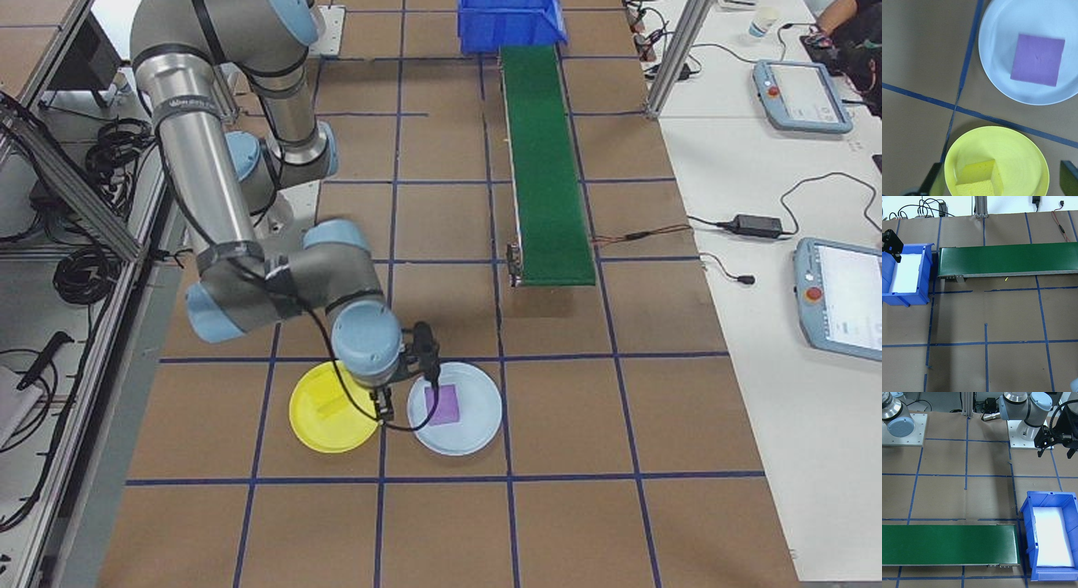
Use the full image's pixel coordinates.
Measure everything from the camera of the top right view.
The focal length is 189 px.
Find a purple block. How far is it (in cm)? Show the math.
Pixel: (1038, 59)
Edge pixels: (1033, 83), (1041, 36)
Size in the image = √((1041 − 1033)² + (83 − 36)²) = 48 px
Actual size ≈ 7.0 cm
Distance = focal length × actual size / size in the image = 189 × 7.0 / 48 = 27.6 cm
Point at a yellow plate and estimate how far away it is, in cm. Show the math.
Pixel: (1018, 151)
Edge pixels: (945, 161), (1045, 161)
Size in the image = 1045 − 945 = 100 px
Actual size ≈ 18.2 cm
Distance = focal length × actual size / size in the image = 189 × 18.2 / 100 = 34.4 cm
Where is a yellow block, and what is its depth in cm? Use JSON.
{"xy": [977, 177], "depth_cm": 31.3}
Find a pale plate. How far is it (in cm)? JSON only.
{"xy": [997, 49], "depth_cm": 31.1}
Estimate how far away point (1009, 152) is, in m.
0.34
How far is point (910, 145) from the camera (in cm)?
37.5
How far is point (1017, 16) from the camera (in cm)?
29.8
